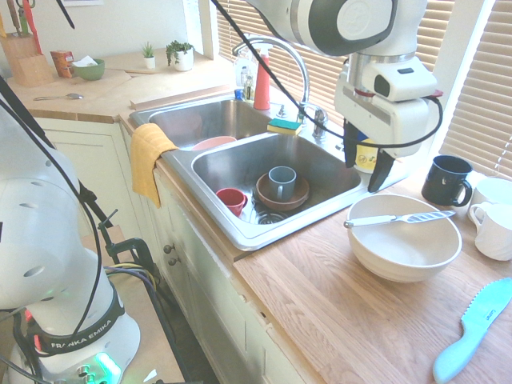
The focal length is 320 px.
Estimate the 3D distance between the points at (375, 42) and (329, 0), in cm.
8.1
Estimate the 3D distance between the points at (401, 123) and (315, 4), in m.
0.176
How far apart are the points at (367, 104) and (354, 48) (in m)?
0.127
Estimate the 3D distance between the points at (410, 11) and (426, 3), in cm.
2.4
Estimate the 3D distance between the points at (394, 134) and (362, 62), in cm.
10.4
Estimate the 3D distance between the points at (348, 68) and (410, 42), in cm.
14.2
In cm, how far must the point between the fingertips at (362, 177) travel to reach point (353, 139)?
6.9
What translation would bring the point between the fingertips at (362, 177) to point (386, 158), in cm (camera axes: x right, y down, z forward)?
0.3, -2.3, -9.2
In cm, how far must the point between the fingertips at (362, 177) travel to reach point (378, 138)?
11.7
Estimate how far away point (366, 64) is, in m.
0.417
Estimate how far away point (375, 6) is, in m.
0.339
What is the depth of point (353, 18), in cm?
34.0
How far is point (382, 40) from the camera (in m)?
0.377
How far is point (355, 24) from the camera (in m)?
0.344
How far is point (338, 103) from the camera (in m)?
0.557
